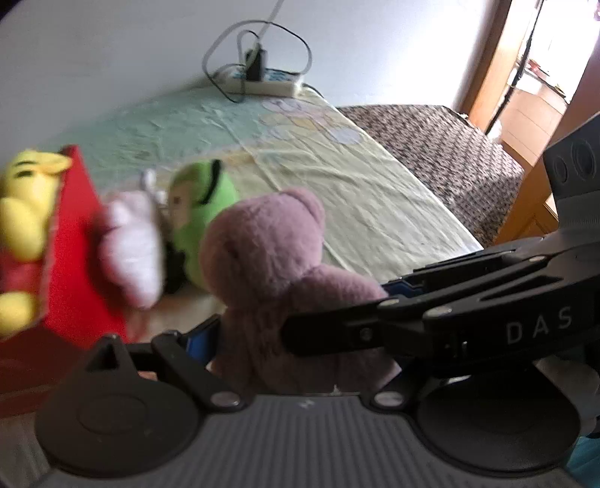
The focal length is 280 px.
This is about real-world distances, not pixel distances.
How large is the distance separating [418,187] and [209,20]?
0.550m

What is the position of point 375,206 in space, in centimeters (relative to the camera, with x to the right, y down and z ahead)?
(8.5, -5.4, 34.6)

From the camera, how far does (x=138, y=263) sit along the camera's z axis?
18.5 centimetres

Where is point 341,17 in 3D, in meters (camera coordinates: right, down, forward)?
(0.087, -0.614, 0.542)

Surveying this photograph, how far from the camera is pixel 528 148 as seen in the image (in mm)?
1685

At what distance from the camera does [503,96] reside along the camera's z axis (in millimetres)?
1039

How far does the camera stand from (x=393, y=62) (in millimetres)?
732

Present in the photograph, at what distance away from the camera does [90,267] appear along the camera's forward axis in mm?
173

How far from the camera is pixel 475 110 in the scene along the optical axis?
1036 millimetres

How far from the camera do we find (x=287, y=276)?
0.337ft

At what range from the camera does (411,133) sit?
753 millimetres

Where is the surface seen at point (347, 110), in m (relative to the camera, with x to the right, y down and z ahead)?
(0.121, -0.431, 0.784)

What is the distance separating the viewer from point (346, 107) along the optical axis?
0.797 meters

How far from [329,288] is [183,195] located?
0.184 meters

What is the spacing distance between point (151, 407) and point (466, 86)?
1.415 meters

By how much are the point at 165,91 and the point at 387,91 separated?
707mm

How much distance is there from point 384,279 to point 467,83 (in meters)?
1.205

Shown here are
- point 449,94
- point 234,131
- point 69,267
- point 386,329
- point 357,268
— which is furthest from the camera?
point 449,94

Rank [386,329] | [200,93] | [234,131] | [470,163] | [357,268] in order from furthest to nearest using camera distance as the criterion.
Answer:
[470,163], [200,93], [234,131], [357,268], [386,329]

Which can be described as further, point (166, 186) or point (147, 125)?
point (147, 125)

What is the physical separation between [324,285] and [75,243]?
187mm

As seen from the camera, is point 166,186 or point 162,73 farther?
point 162,73
